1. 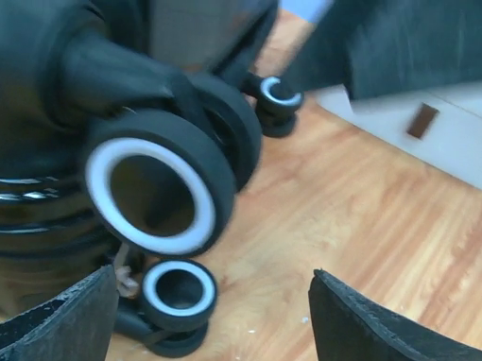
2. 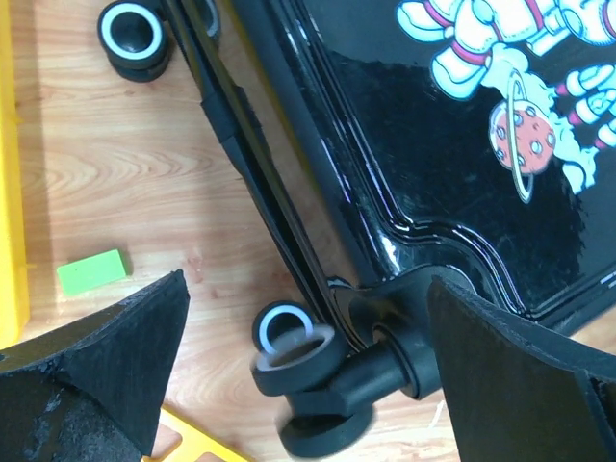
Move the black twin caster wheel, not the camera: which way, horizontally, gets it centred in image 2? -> Right.
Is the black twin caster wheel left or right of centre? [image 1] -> Left.
